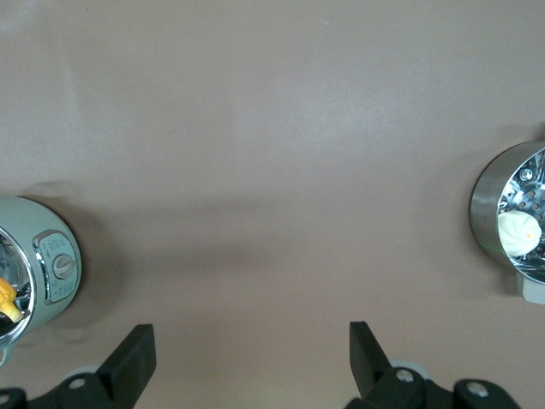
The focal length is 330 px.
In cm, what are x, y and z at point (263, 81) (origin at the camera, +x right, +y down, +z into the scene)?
(-1.5, -21.3, 57.1)

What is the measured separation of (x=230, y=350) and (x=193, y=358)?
0.262 feet

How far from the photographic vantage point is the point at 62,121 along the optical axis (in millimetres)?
600

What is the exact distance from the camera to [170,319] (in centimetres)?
65.0

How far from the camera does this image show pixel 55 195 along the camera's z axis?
0.624m

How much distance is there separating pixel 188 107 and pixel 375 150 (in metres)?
0.338

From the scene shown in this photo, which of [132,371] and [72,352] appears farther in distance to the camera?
[72,352]

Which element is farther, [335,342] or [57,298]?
[335,342]

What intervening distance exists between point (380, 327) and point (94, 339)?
1.864ft

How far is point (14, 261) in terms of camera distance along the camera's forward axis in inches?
21.22

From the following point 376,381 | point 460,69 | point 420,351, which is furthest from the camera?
point 420,351

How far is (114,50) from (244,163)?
299 mm

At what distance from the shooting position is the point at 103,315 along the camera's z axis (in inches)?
25.87

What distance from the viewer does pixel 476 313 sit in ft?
2.020

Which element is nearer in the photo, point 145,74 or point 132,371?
point 132,371

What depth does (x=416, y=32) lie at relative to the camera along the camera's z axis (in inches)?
21.48

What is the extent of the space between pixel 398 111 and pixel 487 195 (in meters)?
0.202

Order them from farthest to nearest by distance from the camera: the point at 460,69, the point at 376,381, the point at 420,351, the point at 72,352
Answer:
the point at 72,352 > the point at 420,351 > the point at 460,69 > the point at 376,381

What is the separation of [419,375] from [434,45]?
591 millimetres

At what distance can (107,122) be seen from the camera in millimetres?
596

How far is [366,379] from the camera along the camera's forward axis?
126 millimetres

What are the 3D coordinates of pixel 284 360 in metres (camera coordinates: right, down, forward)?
(0.025, 0.308, 0.651)

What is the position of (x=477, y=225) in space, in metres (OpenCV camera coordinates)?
(0.357, 0.036, 0.569)
